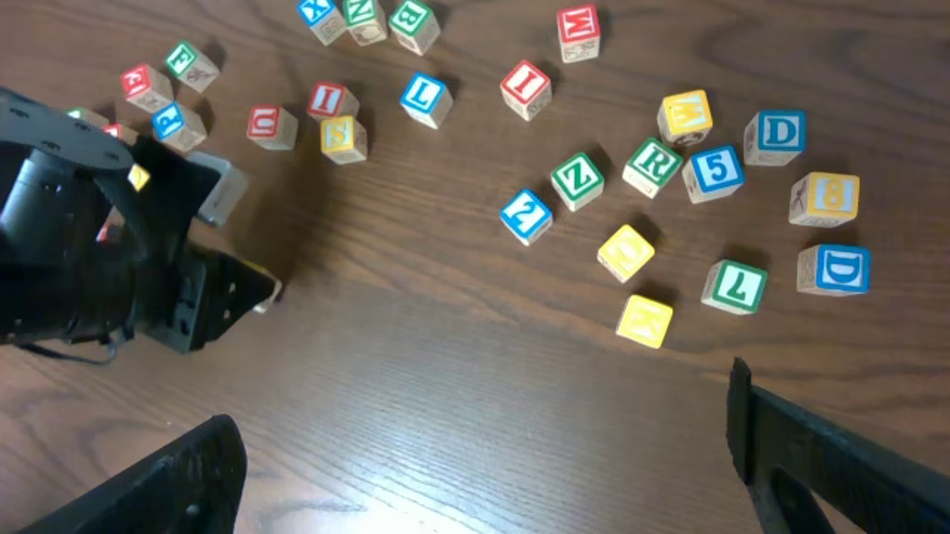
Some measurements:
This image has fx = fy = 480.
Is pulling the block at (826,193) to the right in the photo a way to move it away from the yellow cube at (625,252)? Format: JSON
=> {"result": "yes"}
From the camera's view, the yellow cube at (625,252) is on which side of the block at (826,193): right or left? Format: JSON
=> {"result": "left"}
